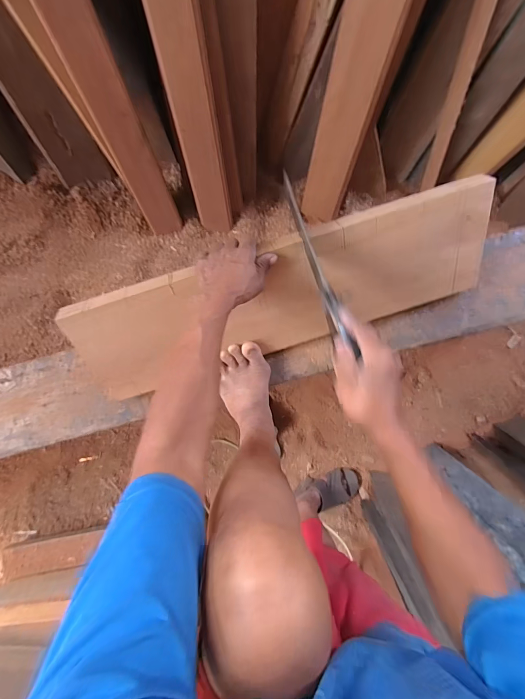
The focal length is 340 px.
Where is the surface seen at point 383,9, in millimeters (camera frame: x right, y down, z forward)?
(195, -551, 555)

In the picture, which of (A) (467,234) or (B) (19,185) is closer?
(A) (467,234)

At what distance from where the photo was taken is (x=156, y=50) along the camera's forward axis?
600 millimetres

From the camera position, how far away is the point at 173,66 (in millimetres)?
616

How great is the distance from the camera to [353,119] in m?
0.718

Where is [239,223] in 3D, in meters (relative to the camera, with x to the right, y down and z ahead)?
(-0.065, -0.356, 0.965)

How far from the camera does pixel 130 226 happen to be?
3.086 feet

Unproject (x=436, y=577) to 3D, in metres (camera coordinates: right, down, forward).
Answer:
(0.181, 0.237, 0.357)

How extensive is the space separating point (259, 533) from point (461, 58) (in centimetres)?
94.3

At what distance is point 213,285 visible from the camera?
482 mm

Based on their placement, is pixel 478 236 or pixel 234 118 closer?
pixel 478 236

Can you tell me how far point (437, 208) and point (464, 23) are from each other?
16.95 inches

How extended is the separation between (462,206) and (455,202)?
0.017 meters

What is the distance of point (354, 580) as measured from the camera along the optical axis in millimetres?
603

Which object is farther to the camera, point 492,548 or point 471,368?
point 471,368

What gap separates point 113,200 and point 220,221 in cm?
28.6

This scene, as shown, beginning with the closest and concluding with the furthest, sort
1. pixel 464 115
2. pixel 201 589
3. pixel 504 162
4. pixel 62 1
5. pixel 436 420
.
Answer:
pixel 201 589 < pixel 62 1 < pixel 464 115 < pixel 504 162 < pixel 436 420

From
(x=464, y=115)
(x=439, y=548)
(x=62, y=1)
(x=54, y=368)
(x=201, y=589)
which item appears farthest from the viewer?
(x=464, y=115)

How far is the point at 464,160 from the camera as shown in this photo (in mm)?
952

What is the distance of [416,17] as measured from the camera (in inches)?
22.83

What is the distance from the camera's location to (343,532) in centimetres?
121.1

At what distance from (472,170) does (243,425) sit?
0.946 metres

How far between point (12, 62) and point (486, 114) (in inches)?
40.12
